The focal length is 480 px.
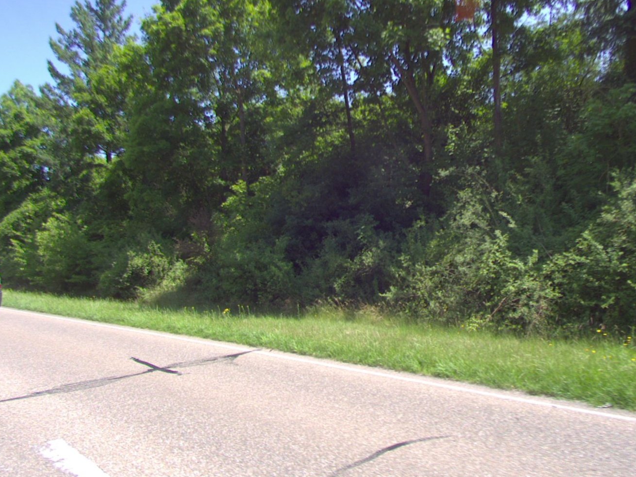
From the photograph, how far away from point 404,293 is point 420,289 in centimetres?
42

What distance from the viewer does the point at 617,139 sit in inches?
432

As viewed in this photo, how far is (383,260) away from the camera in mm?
12782

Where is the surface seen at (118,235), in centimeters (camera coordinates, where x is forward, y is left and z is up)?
(2550, 1017, 15)

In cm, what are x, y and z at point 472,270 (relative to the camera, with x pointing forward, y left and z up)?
(1006, -329, -65)

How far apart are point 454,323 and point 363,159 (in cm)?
753

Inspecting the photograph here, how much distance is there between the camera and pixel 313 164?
63.5 feet

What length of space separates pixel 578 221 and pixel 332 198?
760 centimetres

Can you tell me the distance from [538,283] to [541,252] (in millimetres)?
843

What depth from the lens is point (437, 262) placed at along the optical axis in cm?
1144

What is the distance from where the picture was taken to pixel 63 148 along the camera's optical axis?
3516cm

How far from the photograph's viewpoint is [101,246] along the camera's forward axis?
25.6 m

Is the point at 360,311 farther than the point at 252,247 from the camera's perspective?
No

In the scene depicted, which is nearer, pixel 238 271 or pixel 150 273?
pixel 238 271

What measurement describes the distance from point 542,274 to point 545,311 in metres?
0.78

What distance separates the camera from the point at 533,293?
9442 mm

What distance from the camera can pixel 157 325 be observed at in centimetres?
1116

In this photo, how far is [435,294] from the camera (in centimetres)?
1123

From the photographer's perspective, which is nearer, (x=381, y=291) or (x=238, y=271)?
(x=381, y=291)

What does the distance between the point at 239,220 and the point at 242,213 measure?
1.17ft

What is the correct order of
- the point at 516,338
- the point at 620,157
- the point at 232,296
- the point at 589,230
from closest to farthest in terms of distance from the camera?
the point at 516,338 → the point at 589,230 → the point at 620,157 → the point at 232,296

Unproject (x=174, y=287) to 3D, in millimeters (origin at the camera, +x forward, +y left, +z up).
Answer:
(20180, 5824, -1944)

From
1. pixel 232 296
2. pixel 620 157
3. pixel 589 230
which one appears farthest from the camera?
pixel 232 296
